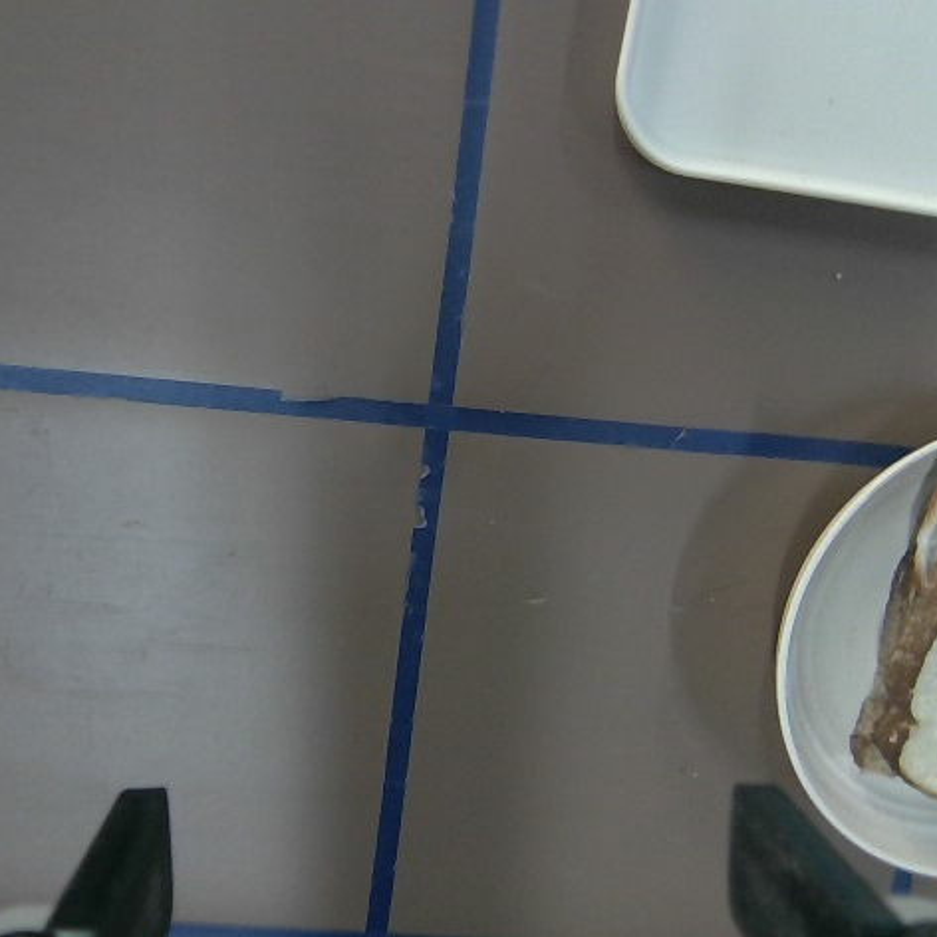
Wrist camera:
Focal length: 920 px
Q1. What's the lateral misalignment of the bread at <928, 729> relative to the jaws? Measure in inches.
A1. About 8.5 in right.

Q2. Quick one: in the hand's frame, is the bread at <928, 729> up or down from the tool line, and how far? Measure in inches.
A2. Move 2.7 in down.

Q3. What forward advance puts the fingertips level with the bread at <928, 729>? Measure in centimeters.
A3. 21.0 cm more.

